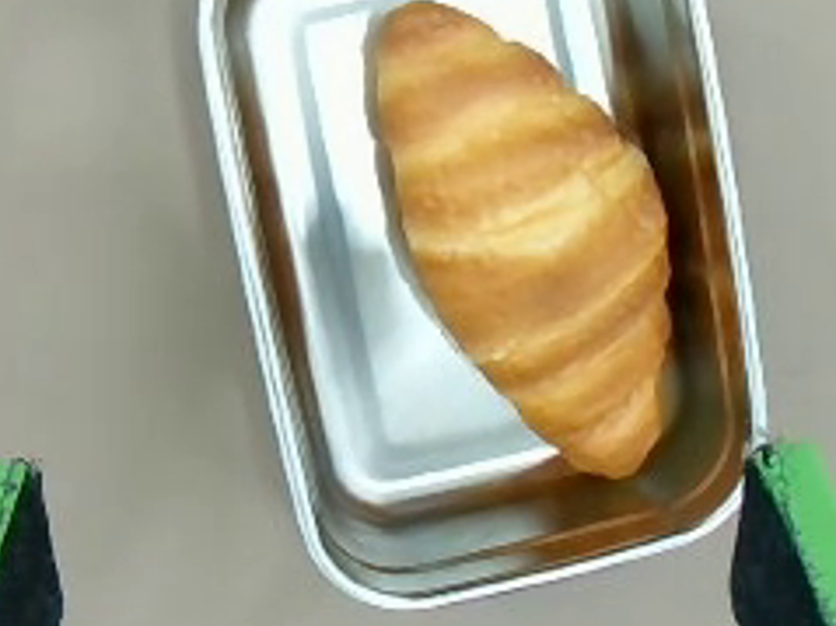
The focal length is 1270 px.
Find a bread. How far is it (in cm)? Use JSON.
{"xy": [529, 204], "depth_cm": 32.0}
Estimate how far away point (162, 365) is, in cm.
36.6
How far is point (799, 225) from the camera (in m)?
0.379
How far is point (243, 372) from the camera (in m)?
0.368
